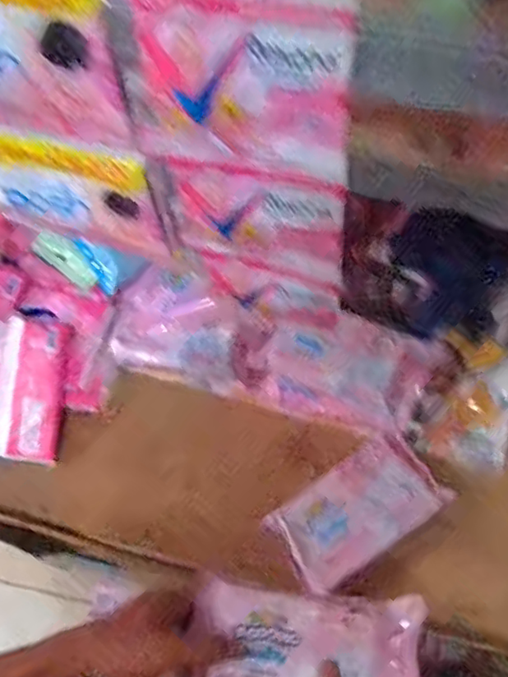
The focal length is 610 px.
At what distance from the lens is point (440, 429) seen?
66.3cm

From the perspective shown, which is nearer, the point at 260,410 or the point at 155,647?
the point at 155,647

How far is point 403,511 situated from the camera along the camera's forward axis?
59.6 cm

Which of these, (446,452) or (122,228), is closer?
(122,228)

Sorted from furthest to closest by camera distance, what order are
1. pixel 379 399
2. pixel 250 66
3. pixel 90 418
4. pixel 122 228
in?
1. pixel 90 418
2. pixel 379 399
3. pixel 122 228
4. pixel 250 66

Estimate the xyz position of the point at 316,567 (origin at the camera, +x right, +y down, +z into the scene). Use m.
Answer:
(0.061, 0.223, 0.568)

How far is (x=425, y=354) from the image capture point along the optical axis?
0.641m

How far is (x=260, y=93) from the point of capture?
0.293 metres

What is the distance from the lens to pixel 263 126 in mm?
309

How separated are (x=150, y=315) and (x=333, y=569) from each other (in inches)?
13.93

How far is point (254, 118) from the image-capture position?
1.006ft

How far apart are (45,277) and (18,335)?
0.093 meters

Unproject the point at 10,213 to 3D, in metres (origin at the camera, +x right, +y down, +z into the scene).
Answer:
(-0.165, -0.083, 0.438)

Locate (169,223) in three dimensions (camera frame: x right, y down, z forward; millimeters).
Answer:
(-52, -71, 399)

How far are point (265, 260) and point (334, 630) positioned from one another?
0.963 ft

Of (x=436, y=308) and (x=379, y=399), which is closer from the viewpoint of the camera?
(x=379, y=399)

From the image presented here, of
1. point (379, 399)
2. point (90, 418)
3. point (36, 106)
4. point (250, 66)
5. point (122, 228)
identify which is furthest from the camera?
point (90, 418)

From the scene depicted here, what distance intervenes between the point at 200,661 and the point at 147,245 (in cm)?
31.3

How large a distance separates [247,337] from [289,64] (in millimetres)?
434

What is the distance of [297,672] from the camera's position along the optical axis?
445 mm

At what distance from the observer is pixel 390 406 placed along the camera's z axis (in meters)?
0.641

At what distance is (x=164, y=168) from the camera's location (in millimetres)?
355

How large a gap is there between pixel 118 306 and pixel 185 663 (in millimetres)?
414
